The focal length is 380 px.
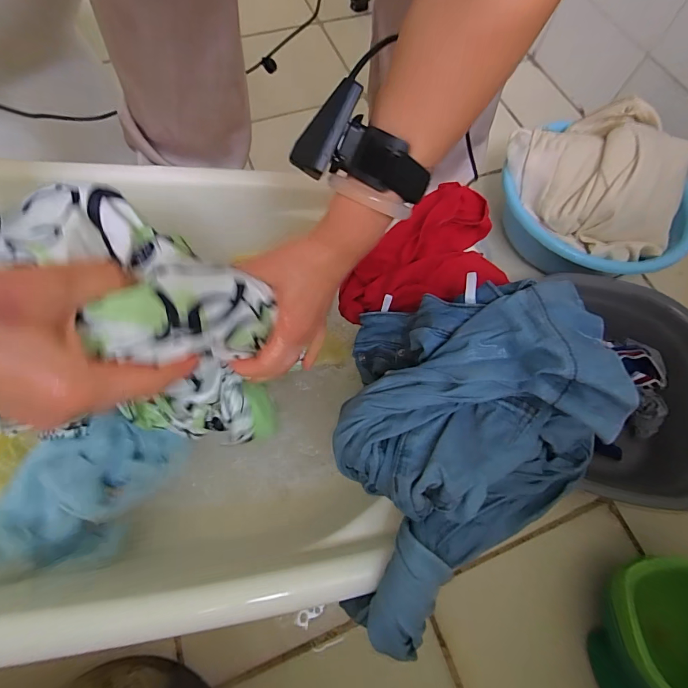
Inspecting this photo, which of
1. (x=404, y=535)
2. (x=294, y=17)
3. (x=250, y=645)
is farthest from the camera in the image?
(x=294, y=17)

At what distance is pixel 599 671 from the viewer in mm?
491

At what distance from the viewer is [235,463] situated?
0.478 metres

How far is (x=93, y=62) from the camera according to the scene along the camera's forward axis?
0.657 m

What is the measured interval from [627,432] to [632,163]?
390 mm

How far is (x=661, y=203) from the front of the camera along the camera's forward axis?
0.576 m

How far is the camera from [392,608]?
0.891 ft

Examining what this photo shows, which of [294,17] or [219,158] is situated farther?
[294,17]

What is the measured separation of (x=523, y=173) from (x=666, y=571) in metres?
0.579

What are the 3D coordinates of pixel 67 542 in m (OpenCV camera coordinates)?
(-0.291, 0.208, 0.402)

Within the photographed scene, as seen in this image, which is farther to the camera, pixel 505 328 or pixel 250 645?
pixel 250 645

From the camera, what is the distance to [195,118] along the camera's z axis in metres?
0.541

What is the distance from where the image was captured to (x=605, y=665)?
0.484 metres

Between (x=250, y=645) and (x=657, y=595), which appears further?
(x=250, y=645)

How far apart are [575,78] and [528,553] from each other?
962 millimetres

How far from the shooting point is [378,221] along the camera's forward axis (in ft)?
0.942

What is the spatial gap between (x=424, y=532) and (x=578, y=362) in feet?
0.544

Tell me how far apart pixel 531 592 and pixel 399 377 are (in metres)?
0.439

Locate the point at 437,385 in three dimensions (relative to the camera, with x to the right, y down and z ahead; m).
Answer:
(0.072, 0.032, 0.297)

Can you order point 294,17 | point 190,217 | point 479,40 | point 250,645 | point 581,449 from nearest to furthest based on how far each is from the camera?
1. point 479,40
2. point 581,449
3. point 190,217
4. point 250,645
5. point 294,17

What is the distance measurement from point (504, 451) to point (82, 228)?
1.028 ft

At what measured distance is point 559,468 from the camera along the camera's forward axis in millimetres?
350

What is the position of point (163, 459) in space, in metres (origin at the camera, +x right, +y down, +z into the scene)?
(-0.216, 0.137, 0.453)
